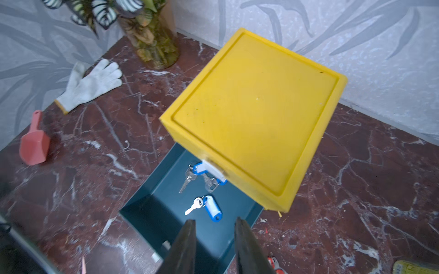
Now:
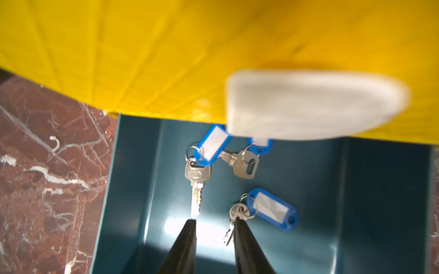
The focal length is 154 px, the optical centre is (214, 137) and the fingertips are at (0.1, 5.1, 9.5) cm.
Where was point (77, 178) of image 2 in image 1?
[132, 170]
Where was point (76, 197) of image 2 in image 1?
[128, 181]
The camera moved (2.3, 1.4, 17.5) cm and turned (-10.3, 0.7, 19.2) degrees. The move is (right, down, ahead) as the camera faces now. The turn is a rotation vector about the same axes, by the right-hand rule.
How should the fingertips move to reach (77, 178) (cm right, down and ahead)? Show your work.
Same point in image 1: (132, 170)
Lens distortion: small
With the camera's turn undone = (132, 170) rotated by (10.3, -0.7, -19.2) degrees = (143, 167)
Parallax in x = 143 - 77 = 66 px
Pixels from centre = 143 - 214 = -71 px
Depth = (focal length · move right - pixels from centre · move ahead) / parallax = (154 · 2.3 - (-71) · 17.5) / 66 = (354.2 - (-1242.5)) / 66 = 1596.7 / 66 = 24.2 cm
Right of the camera ≈ -21.5 cm
Down from the camera ≈ 6.0 cm
From the fingertips = (right, down, depth) - fingertips = (-21.5, 6.0, 24.2) - (0.1, 5.1, 9.5) = (-21.6, 0.9, 14.7) cm
Would closing now pinch that exact spot? no
